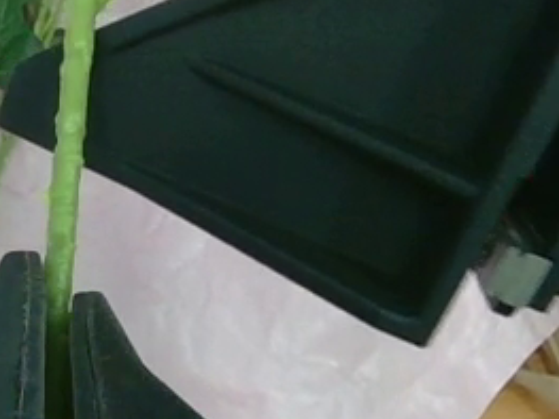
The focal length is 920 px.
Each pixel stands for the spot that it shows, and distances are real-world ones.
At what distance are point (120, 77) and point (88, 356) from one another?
0.059 metres

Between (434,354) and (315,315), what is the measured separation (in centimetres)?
6.4

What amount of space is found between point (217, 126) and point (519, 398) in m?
0.400

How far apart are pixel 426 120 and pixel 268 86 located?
0.024 meters

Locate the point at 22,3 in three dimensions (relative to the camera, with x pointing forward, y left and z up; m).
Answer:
(0.480, 0.139, 0.112)

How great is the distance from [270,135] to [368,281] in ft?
0.091

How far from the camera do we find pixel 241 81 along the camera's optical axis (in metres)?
0.148

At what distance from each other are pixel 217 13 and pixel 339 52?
0.020 meters

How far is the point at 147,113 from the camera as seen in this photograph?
5.99 inches

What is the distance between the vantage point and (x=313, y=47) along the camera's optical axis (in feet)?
0.481

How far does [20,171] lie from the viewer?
1.504 ft

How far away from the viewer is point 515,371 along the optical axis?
0.509m

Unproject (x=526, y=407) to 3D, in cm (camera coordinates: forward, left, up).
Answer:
(51.3, -12.2, -10.2)

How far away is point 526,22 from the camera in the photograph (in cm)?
14.3

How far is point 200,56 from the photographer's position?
0.149 m

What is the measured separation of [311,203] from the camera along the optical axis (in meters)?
0.153

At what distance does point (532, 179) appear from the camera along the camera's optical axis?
168 millimetres

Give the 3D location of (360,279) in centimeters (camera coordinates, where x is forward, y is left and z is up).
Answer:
(14.9, -1.2, -1.1)
